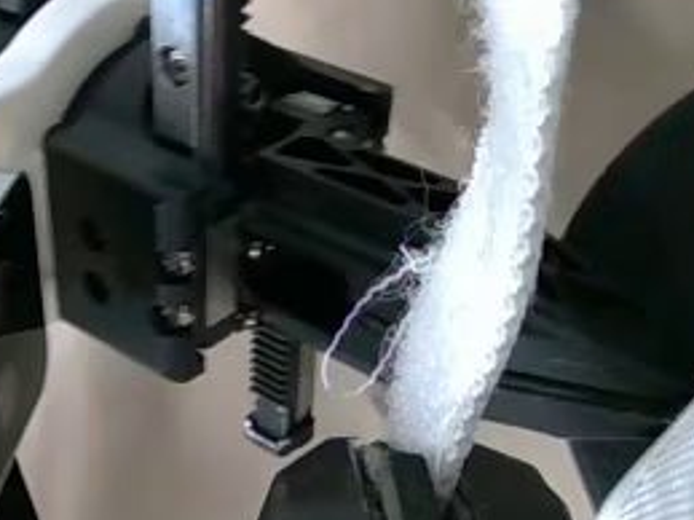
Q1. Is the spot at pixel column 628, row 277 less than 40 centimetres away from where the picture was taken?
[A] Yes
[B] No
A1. [A] Yes

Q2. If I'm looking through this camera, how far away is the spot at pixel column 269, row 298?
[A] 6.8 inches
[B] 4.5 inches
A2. [A] 6.8 inches

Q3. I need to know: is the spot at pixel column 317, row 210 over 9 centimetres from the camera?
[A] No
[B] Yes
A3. [B] Yes

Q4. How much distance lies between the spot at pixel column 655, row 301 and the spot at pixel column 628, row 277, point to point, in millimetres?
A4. 6 millimetres.

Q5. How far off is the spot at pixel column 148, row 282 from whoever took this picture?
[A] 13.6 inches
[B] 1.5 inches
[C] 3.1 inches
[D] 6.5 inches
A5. [D] 6.5 inches

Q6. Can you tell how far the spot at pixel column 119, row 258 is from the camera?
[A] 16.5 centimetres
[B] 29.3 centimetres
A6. [A] 16.5 centimetres

